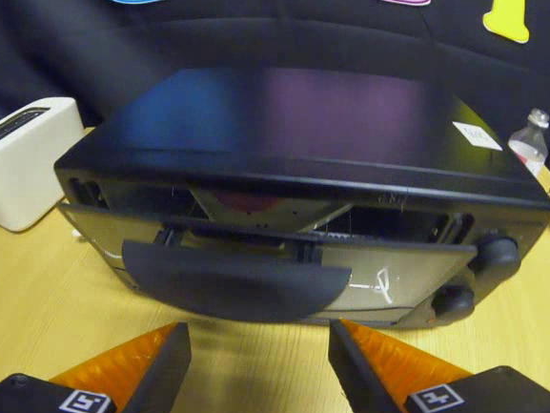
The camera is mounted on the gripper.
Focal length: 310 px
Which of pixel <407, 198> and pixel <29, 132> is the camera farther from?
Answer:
Pixel <29, 132>, I'd say.
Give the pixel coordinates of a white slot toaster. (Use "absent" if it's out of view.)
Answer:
<19, 162>
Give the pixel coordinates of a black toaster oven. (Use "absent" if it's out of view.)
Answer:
<304, 133>
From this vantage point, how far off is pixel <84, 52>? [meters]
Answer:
The depth is 0.592 m.
